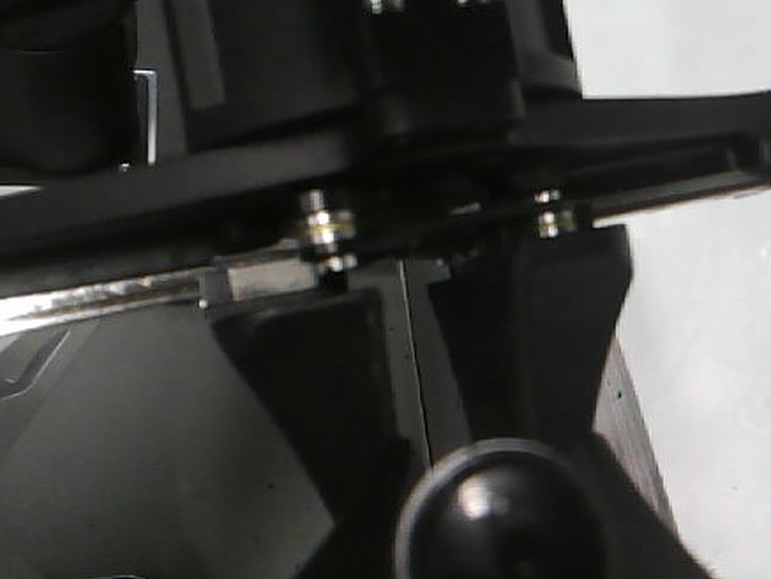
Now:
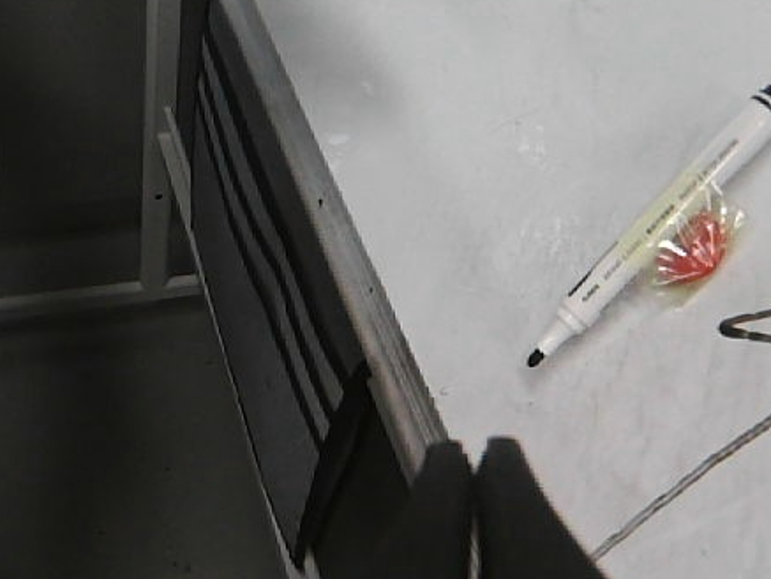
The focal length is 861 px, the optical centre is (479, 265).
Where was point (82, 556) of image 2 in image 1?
[252, 508]
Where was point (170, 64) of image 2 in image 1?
hidden
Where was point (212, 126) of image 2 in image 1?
hidden
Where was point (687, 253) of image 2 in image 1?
out of view
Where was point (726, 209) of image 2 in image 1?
out of view
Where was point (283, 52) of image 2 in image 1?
hidden
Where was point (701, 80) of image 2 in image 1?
out of view
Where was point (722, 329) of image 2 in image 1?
out of view
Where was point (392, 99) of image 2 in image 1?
hidden
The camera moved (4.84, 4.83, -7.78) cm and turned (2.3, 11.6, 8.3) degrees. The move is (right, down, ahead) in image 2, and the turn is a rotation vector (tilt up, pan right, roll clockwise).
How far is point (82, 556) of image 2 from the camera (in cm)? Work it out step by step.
Match in image 1: (252, 508)
Lens distortion: small
With the camera's turn undone = (252, 508) rotated by (-2.3, -11.6, -8.3) degrees = (93, 612)
Shift in y = 612 - 556 = 56 px
Pixels from centre = 612 - 265 = 347 px
Depth = (focal length × move down - pixels from centre × move ahead) / shift = (861 × 4.83 - 347 × (-7.78)) / 56 = (4158.63 - (-2699.66)) / 56 = 6858.29 / 56 = 122.5 cm
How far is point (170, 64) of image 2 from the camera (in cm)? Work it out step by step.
Match in image 1: hidden, so can't triangulate
Depth by eye ≈ 101.9 cm
